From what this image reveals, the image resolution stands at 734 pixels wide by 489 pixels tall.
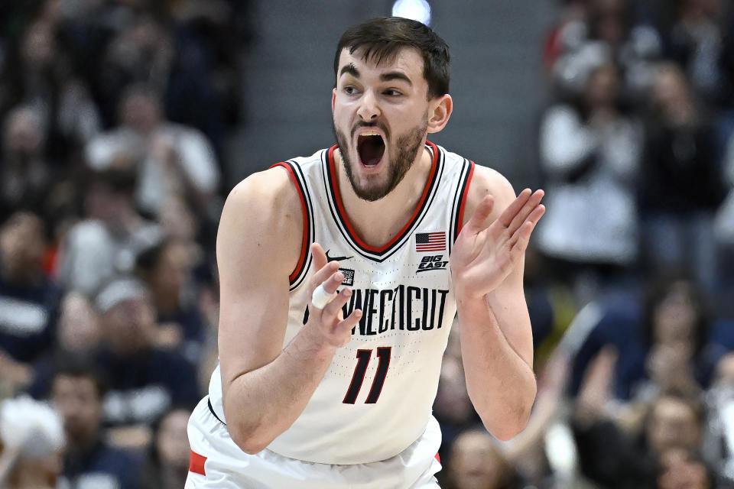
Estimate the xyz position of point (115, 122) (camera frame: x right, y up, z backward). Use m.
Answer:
(-2.45, 1.19, -22.42)

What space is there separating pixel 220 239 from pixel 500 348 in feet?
3.61

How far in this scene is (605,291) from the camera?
19.5 meters

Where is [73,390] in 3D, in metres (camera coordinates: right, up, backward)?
(-1.95, -0.97, -15.28)

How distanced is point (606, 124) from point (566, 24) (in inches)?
111

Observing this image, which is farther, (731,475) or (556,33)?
(556,33)

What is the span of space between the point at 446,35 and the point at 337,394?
16.7 meters

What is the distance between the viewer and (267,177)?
854 centimetres

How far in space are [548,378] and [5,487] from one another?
5339 mm

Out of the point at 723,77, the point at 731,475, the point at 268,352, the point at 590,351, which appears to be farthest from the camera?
the point at 723,77

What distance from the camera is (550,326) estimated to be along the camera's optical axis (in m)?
18.1

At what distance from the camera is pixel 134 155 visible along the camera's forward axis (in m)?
20.7

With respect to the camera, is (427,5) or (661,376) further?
(661,376)

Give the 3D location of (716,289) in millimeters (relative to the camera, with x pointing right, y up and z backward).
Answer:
(3004, -392, -19812)

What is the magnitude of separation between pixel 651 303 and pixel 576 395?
0.88 metres

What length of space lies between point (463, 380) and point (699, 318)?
6.46ft

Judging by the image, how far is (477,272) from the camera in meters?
8.03

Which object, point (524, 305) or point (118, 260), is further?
point (118, 260)

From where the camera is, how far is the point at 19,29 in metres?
23.9

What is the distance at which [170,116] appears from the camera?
22672 mm

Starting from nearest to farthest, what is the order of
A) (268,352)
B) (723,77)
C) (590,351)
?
1. (268,352)
2. (590,351)
3. (723,77)

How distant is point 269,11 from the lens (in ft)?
85.8

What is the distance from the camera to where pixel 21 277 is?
18.0 m
